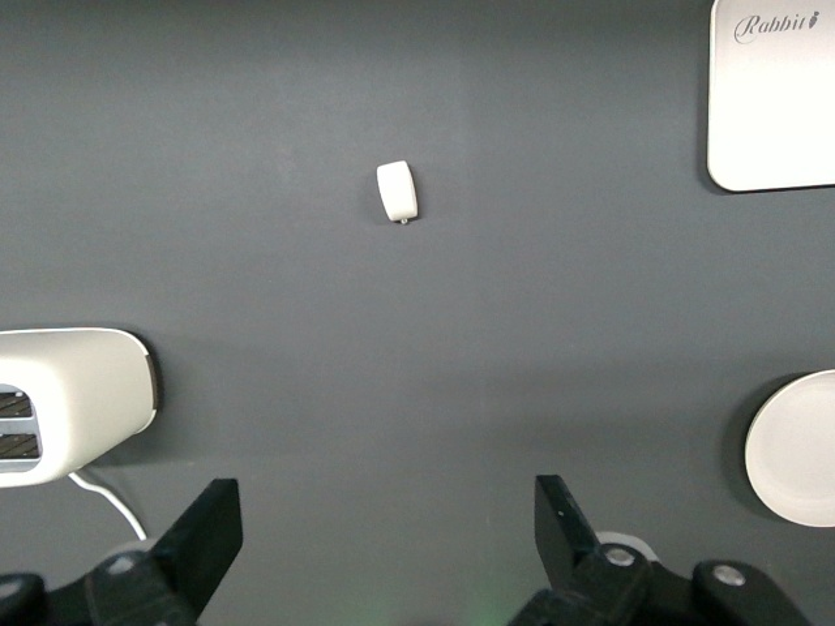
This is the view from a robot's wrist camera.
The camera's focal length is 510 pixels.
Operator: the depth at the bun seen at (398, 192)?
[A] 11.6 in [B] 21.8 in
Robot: [B]
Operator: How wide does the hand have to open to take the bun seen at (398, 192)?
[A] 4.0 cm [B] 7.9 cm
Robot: [A]
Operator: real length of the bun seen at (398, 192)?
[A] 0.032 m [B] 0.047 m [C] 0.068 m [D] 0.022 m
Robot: [C]
